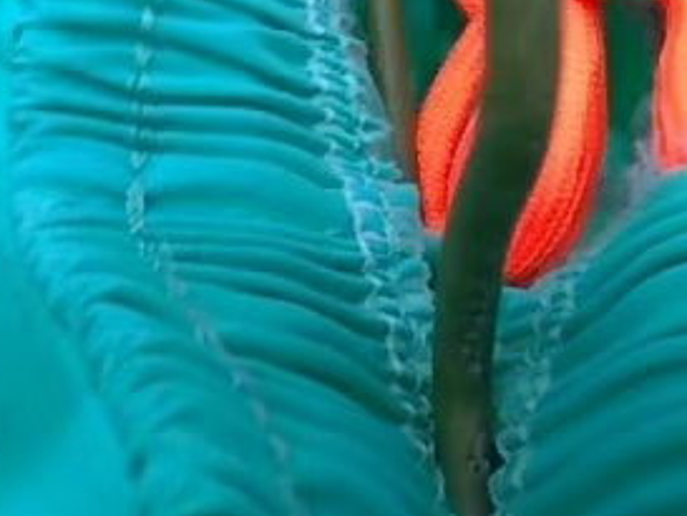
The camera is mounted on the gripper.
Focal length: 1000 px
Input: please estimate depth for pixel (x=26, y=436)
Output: about 12.4 cm
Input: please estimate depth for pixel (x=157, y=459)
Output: about 7.9 cm
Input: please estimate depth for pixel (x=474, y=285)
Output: about 8.8 cm
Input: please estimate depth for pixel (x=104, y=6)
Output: about 9.1 cm
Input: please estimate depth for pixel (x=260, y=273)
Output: about 8.6 cm
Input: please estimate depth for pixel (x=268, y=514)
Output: about 7.9 cm
